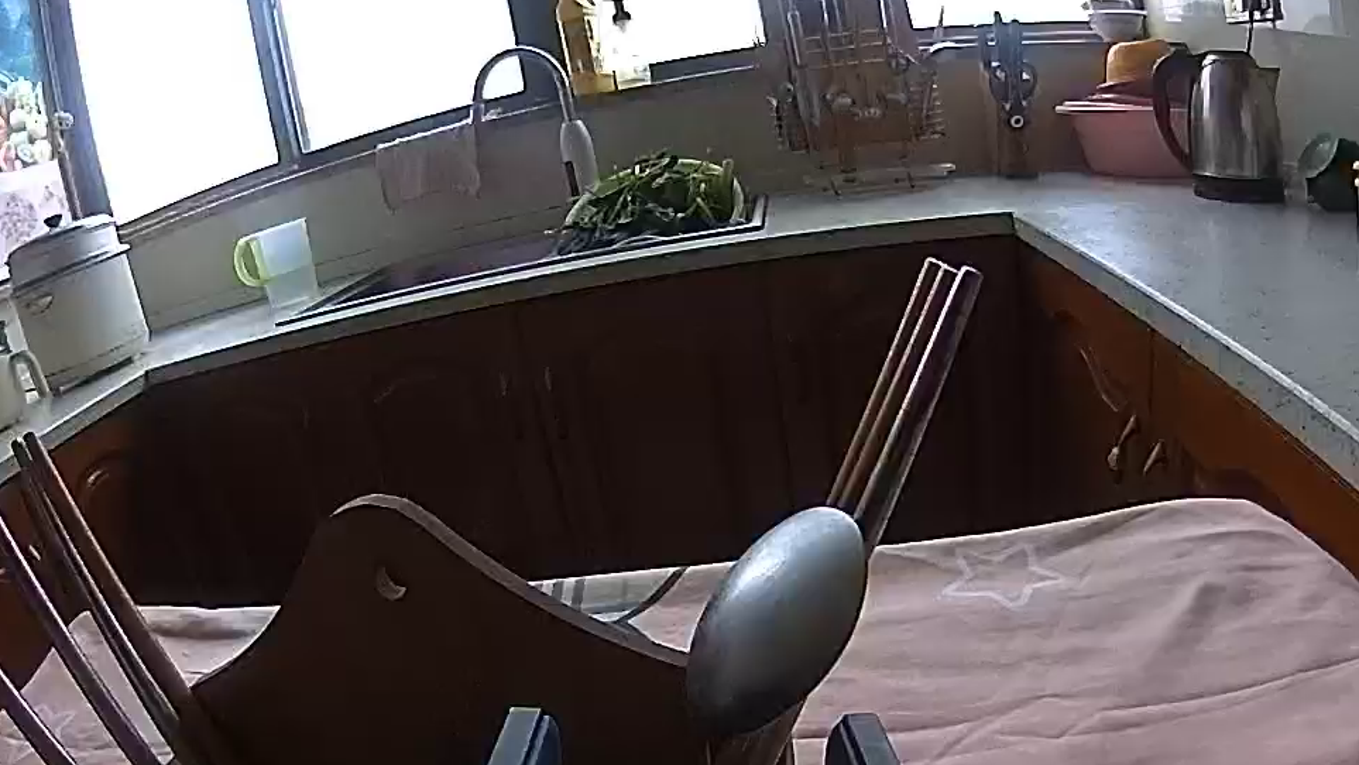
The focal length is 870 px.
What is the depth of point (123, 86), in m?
1.786
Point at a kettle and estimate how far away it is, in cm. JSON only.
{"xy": [1228, 127], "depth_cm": 97.4}
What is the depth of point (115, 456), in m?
1.233
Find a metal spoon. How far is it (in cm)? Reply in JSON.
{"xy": [779, 621], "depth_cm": 11.3}
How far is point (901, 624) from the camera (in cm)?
39.5
